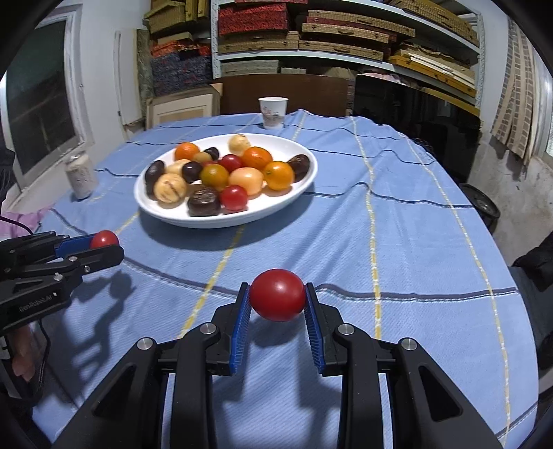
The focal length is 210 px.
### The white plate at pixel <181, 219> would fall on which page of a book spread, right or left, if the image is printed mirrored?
right

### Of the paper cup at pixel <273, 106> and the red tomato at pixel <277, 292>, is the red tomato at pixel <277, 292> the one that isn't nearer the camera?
no

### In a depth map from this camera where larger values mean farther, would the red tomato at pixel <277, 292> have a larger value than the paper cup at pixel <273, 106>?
no

